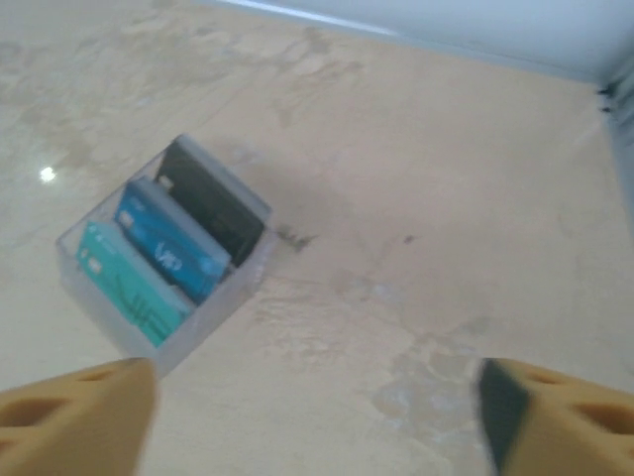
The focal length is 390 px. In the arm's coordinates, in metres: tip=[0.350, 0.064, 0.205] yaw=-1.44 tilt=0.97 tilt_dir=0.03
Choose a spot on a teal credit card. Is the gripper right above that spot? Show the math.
Teal credit card: pixel (153, 306)
Spot straight below the gripper: (279, 419)
Offset right in the picture ≈ -0.083 m
Offset up in the picture ≈ 0.060 m
Picture right, in the arm's axes = (cos(yaw), sin(yaw)) = (cos(-1.44), sin(-1.44)) = (0.130, -0.991)
Picture up, in the arm's axes = (-sin(yaw), cos(yaw)) = (0.991, 0.130)
Move = offset right × picture right + offset up × picture up = -0.083 × (0.130, -0.991) + 0.060 × (0.991, 0.130) = (0.049, 0.090) m
Target = tip + move = (0.350, 0.064) + (0.049, 0.090) = (0.399, 0.154) m
Length of the move = √(0.049² + 0.090²) = 0.102 m
Lined up (within 0.02 m)? 0.102 ≥ 0.02, so no
